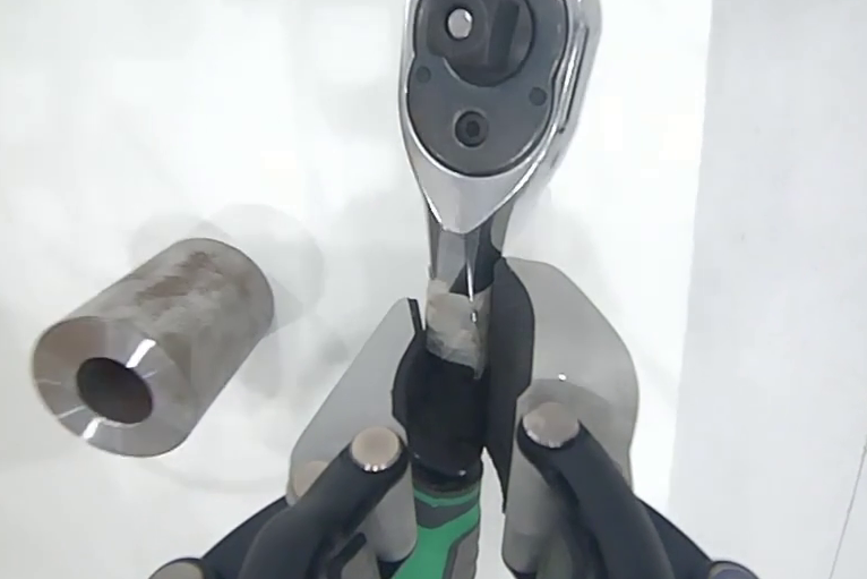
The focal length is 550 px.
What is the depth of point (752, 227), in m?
0.737
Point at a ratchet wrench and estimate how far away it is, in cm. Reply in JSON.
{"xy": [498, 85], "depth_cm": 9.0}
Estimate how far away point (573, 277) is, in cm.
16.0
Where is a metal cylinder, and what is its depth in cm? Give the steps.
Position in the image: (151, 360)
Edge pixels: (115, 283), (204, 413)
Span in the image = √((204 − 115)² + (413 − 283)²) = 158 px
Real span ≈ 3.6 cm
Depth = focal length × real span ÷ span in the image = 550 × 3.6 ÷ 158 = 12.5 cm
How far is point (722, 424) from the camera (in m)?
0.856
